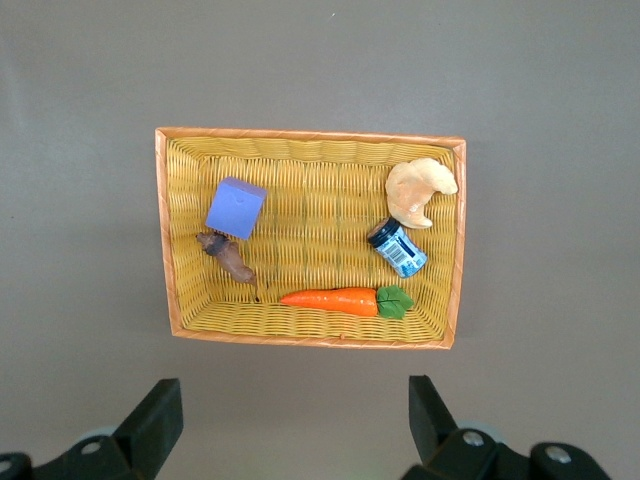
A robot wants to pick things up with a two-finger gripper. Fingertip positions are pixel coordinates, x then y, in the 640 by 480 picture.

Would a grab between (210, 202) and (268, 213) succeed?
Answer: Yes

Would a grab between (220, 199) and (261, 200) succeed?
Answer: No

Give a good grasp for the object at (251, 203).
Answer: [[211, 196], [267, 218]]

